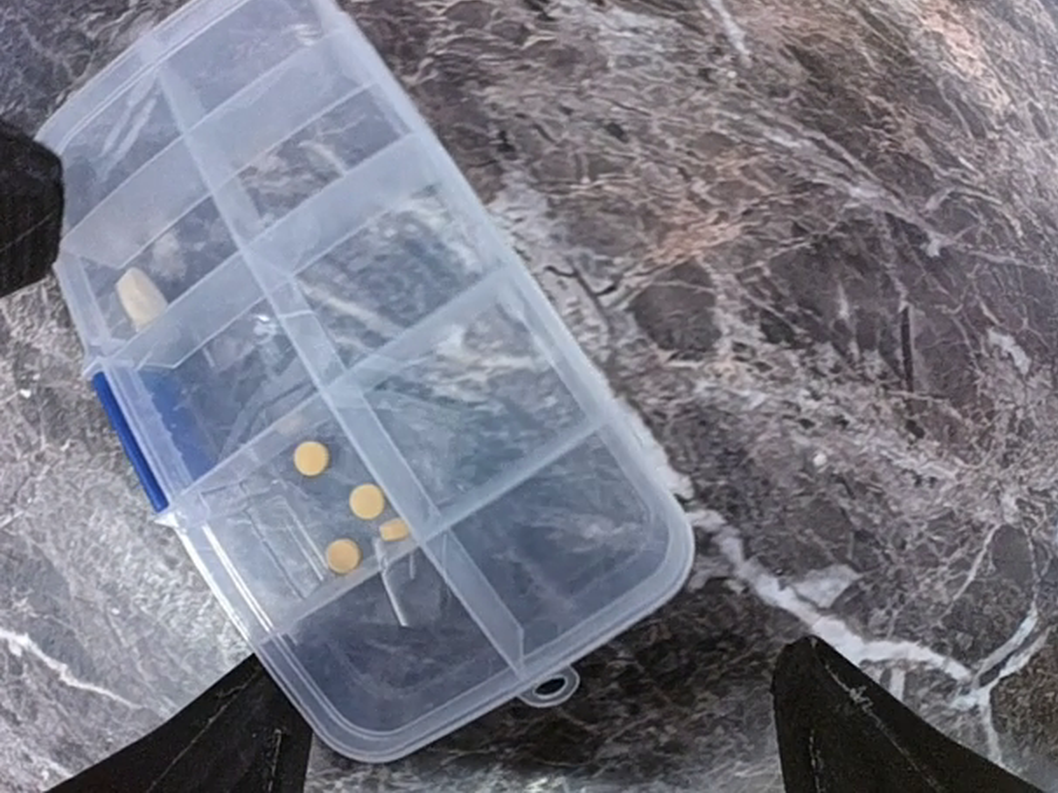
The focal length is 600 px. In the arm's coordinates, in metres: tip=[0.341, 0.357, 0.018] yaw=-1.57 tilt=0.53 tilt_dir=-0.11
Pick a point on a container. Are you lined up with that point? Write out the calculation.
Container: pixel (308, 317)
Spot straight below the gripper: (543, 671)
Offset right in the image: about -0.041 m
Offset up in the image: about 0.063 m
Image right, in the arm's axes = (cos(yaw), sin(yaw)) = (cos(-1.57), sin(-1.57)) = (0.001, -1.000)
Image up, in the arm's axes = (-sin(yaw), cos(yaw)) = (1.000, 0.001)
Move = offset right * image right + offset up * image up = -0.041 * (0.001, -1.000) + 0.063 * (1.000, 0.001) = (0.063, 0.041) m
Goal = tip + move = (0.341, 0.357) + (0.063, 0.041) = (0.404, 0.398) m
Distance to move = sqrt(0.063^2 + 0.041^2) = 0.075 m
Lined up (within 0.02 m)? 0.075 >= 0.02, so no
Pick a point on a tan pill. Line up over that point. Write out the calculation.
Tan pill: pixel (343, 552)
Spot straight below the gripper: (543, 671)
Offset right in the image: about -0.034 m
Offset up in the image: about 0.022 m
Image right, in the arm's axes = (cos(yaw), sin(yaw)) = (cos(-1.57), sin(-1.57)) = (0.001, -1.000)
Image up, in the arm's axes = (-sin(yaw), cos(yaw)) = (1.000, 0.001)
Move = offset right * image right + offset up * image up = -0.034 * (0.001, -1.000) + 0.022 * (1.000, 0.001) = (0.022, 0.034) m
Goal = tip + move = (0.341, 0.357) + (0.022, 0.034) = (0.363, 0.391) m
Distance to move = sqrt(0.022^2 + 0.034^2) = 0.040 m
Lined up before moving (within 0.02 m)? 0.040 >= 0.02, so no
